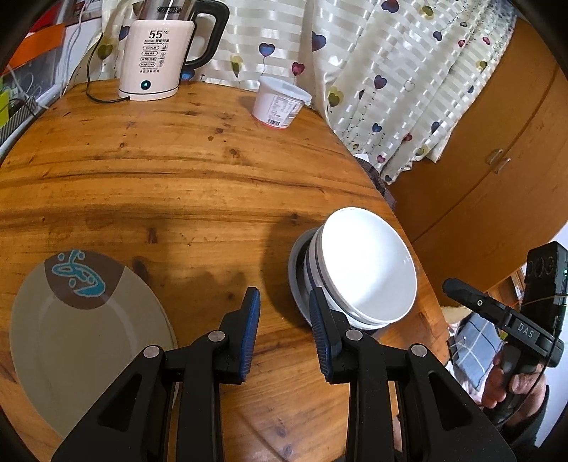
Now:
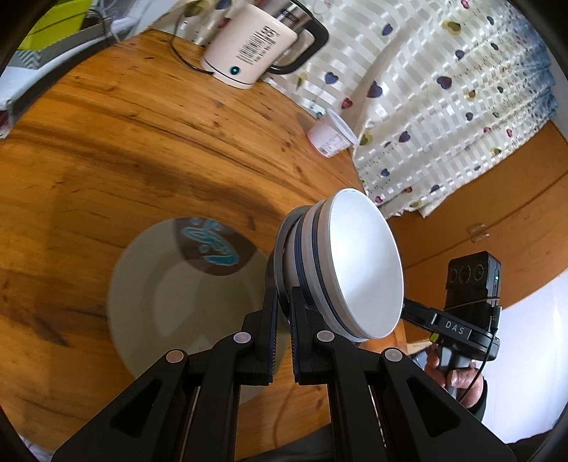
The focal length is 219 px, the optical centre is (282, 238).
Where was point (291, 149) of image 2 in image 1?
[225, 134]
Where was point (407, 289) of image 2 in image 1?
[442, 247]
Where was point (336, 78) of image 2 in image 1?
[273, 47]
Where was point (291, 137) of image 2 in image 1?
[227, 121]
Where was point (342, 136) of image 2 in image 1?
[284, 97]
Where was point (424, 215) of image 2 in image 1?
[435, 160]
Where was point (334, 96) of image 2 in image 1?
[281, 65]
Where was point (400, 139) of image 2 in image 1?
[376, 86]
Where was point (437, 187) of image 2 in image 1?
[437, 124]
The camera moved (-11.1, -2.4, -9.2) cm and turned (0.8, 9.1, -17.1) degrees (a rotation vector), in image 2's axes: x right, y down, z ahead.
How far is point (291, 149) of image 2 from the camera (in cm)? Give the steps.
Same point in image 1: (225, 134)
Lens distortion: too large to triangulate
Depth ≈ 41.3 cm
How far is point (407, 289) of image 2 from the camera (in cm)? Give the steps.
Same point in image 1: (442, 247)
Lens distortion: too large to triangulate
Depth ≈ 100.6 cm
